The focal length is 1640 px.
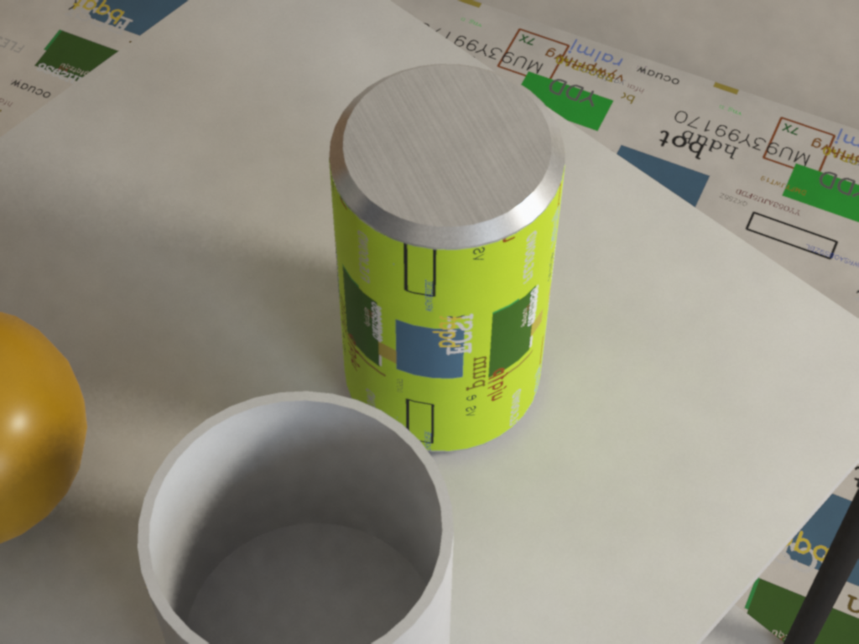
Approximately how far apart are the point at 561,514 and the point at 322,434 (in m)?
0.10

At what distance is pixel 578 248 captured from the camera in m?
0.58

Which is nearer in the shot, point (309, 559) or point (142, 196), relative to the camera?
point (309, 559)

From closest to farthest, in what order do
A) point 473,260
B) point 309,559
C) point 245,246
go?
point 473,260 < point 309,559 < point 245,246

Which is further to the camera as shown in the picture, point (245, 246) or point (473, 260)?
point (245, 246)

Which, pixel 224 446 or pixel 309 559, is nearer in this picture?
pixel 224 446

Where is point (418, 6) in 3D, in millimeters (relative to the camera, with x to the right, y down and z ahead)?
(-9, -260, 1346)

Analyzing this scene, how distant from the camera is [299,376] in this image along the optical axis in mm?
555

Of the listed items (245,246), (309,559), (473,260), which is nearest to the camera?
(473,260)

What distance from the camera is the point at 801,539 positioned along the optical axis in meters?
1.08

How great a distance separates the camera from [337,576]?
510mm

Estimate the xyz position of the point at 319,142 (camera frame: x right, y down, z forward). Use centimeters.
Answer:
(-4.1, -6.7, 61.1)

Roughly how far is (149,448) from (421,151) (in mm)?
154

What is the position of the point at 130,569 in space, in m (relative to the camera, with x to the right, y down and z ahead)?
(-0.094, 0.078, 0.516)

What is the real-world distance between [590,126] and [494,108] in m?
0.83

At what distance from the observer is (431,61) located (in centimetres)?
63.4

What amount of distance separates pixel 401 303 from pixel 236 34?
0.22 meters

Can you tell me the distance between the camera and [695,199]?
123.8 cm

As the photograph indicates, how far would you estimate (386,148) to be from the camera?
0.45 m

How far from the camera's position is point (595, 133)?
1.27 metres

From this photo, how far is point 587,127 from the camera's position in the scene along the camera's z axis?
4.187 ft

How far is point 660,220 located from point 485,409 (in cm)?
11.9

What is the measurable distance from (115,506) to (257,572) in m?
0.05
